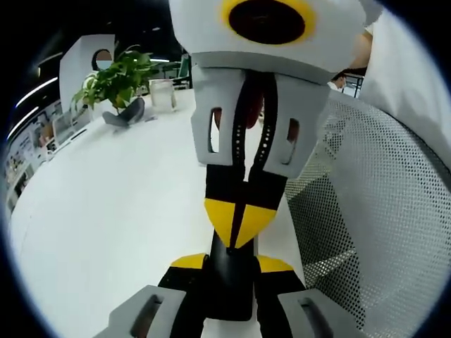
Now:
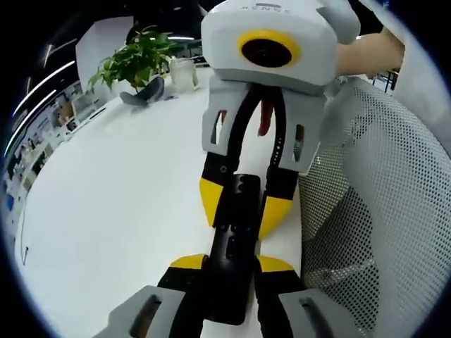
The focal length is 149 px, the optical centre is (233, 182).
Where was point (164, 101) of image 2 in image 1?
[145, 122]
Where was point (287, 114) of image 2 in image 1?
moved
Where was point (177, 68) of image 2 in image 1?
[157, 89]
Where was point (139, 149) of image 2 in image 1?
[124, 166]
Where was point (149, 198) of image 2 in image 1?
[138, 208]
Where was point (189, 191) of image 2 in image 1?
[178, 199]
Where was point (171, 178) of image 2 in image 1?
[159, 189]
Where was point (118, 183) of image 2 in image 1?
[105, 197]
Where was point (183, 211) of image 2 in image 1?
[174, 217]
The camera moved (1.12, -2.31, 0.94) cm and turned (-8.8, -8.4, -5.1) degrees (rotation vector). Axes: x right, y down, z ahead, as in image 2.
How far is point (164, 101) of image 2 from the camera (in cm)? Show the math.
Match in image 1: (145, 122)
Lens distortion: too large to triangulate
Depth by eye ≈ 42.2 cm
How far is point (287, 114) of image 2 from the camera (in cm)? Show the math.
Match in image 1: it moved, so can't triangulate
Depth by eye ≈ 9.2 cm
